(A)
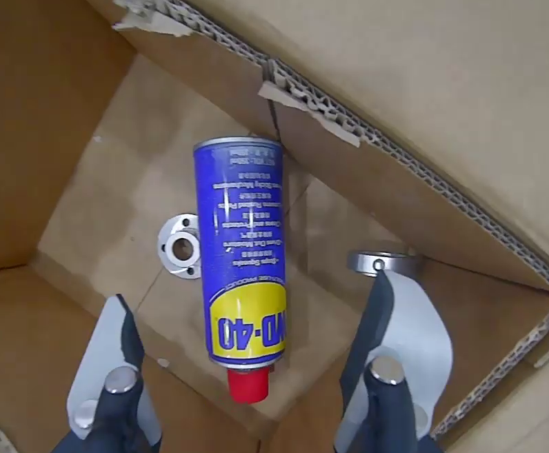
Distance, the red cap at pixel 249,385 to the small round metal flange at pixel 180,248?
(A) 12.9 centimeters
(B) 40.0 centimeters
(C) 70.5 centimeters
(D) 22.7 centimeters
(A) 12.9 centimeters

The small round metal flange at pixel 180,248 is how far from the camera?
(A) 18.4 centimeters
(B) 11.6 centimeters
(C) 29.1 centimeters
(C) 29.1 centimeters

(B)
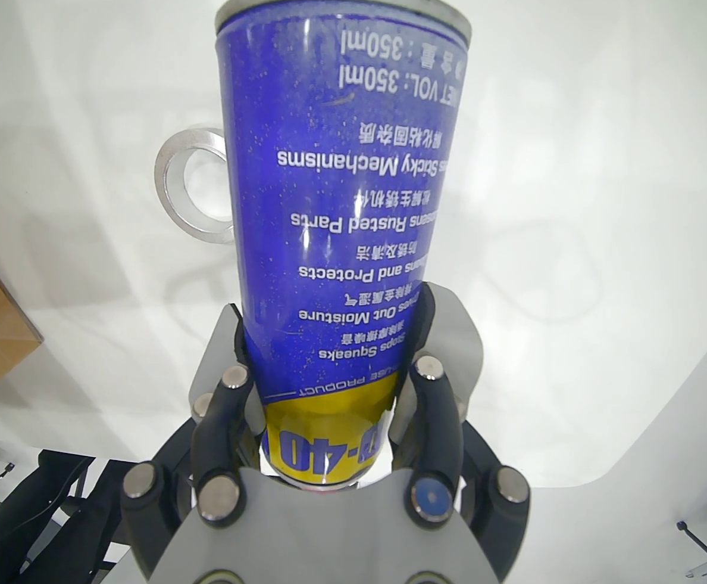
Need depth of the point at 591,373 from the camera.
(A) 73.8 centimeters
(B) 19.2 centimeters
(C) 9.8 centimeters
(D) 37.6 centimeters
(B) 19.2 centimeters

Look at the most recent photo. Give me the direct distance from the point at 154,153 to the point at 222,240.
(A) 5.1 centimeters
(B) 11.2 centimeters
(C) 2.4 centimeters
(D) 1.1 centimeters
(A) 5.1 centimeters

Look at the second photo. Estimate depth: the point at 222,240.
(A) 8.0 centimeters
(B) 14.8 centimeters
(B) 14.8 centimeters

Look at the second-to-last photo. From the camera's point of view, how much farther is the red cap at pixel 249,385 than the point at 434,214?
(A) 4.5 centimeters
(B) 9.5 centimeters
(B) 9.5 centimeters

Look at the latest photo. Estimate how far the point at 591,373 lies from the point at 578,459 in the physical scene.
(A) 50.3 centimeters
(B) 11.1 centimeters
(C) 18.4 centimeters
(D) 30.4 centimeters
(B) 11.1 centimeters

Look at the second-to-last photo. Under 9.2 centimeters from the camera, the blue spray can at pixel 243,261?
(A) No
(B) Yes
(A) No

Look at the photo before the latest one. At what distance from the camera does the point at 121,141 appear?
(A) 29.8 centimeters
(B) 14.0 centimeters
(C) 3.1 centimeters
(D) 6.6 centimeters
(A) 29.8 centimeters

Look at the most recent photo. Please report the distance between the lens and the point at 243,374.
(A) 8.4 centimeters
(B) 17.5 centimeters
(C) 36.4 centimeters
(A) 8.4 centimeters

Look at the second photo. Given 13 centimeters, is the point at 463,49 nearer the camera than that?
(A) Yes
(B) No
(A) Yes

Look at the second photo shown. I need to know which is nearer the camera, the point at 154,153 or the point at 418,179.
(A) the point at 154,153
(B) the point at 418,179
(B) the point at 418,179

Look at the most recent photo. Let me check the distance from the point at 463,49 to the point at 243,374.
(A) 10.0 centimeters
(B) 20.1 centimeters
(A) 10.0 centimeters

